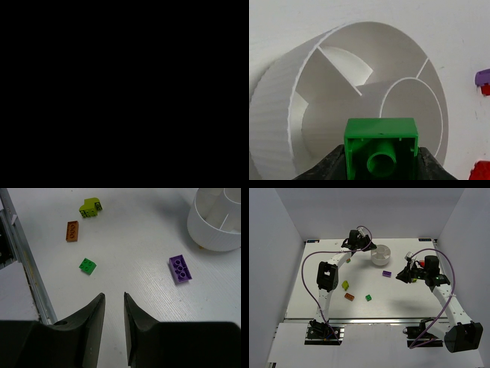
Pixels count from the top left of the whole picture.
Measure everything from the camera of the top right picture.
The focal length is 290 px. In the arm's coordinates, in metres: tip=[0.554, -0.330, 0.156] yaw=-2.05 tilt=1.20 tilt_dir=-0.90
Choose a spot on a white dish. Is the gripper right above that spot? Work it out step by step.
White dish: pixel (272, 117)
Going straight down, the gripper lands at: (382, 153)
Offset right in the picture ≈ -0.033 m
Offset up in the picture ≈ 0.021 m
Picture right, in the arm's axes = (cos(yaw), sin(yaw)) = (cos(-2.05), sin(-2.05)) = (-0.461, -0.887)
Picture up, in the arm's axes = (-sin(yaw), cos(yaw)) = (0.887, -0.461)
Move = offset right · picture right + offset up · picture up = -0.033 · (-0.461, -0.887) + 0.021 · (0.887, -0.461) = (0.034, 0.020) m
Goal = tip + move = (0.554, -0.330) + (0.034, 0.020) = (0.588, -0.310) m
Distance to move = √(0.034² + 0.020²) = 0.039 m
Lined up (within 0.02 m)? 0.039 ≥ 0.02, so no
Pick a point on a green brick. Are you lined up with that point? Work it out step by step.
Green brick: pixel (380, 134)
Going straight down, the gripper lands at: (382, 153)
Offset right in the picture ≈ -0.016 m
Offset up in the picture ≈ 0.007 m
Picture right, in the arm's axes = (cos(yaw), sin(yaw)) = (cos(-2.05), sin(-2.05)) = (-0.461, -0.887)
Picture up, in the arm's axes = (-sin(yaw), cos(yaw)) = (0.887, -0.461)
Move = offset right · picture right + offset up · picture up = -0.016 · (-0.461, -0.887) + 0.007 · (0.887, -0.461) = (0.014, 0.011) m
Goal = tip + move = (0.554, -0.330) + (0.014, 0.011) = (0.568, -0.319) m
Distance to move = √(0.014² + 0.011²) = 0.018 m
Lined up (within 0.02 m)? 0.018 < 0.02, so yes
